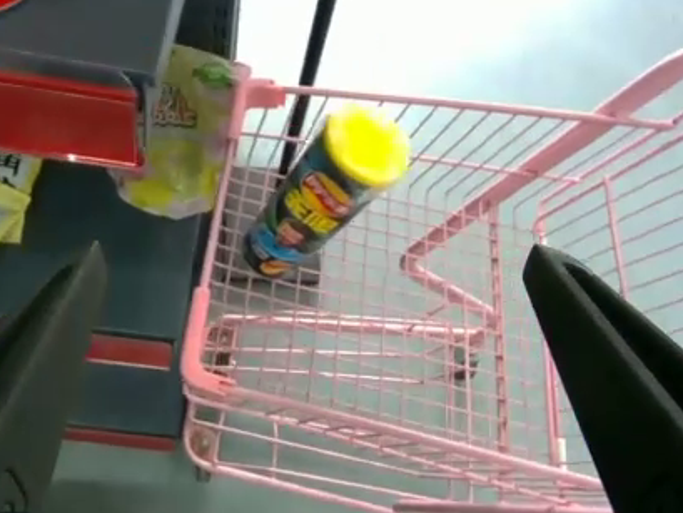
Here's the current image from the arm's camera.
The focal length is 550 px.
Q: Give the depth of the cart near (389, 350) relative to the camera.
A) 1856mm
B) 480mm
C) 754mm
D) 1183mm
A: D
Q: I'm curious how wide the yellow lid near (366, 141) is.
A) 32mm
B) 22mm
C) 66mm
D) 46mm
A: C
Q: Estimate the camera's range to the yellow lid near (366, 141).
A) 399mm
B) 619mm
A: A
